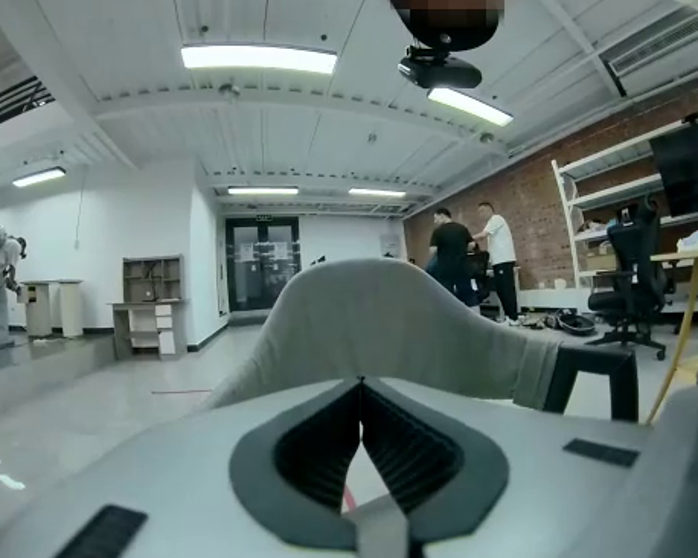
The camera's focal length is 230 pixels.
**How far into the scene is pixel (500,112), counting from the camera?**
Approx. 1.93m.

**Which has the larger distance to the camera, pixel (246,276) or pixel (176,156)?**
Pixel (246,276).

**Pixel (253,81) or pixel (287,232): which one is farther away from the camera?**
Pixel (287,232).

